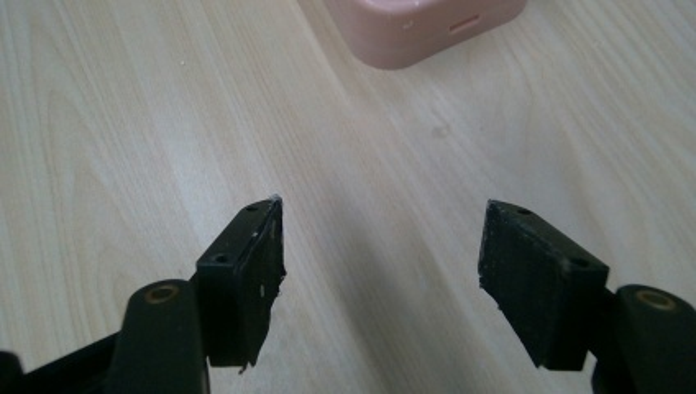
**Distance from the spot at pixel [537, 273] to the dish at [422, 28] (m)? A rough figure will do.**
It comes to 0.10 m.

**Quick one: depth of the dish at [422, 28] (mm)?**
136 mm, roughly.

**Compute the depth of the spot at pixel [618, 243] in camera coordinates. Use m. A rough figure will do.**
Around 0.14 m.

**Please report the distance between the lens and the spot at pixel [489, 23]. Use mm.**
It's 153 mm away.

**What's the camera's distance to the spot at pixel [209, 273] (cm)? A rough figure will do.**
Around 7 cm.

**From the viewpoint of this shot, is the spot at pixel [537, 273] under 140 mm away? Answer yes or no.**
yes

